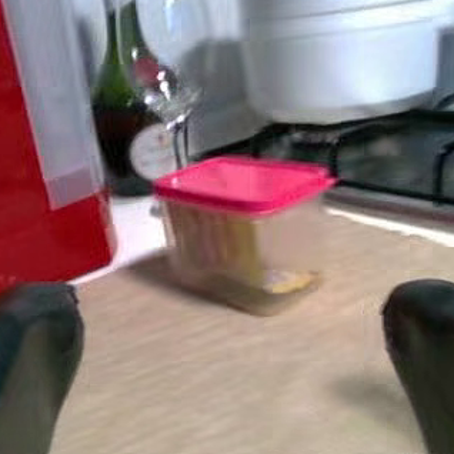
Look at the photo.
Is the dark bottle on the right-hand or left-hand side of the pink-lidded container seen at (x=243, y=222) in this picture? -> left
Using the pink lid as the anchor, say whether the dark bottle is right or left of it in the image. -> left
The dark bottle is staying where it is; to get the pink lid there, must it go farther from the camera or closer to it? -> farther
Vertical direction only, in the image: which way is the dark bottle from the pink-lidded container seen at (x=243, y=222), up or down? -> up
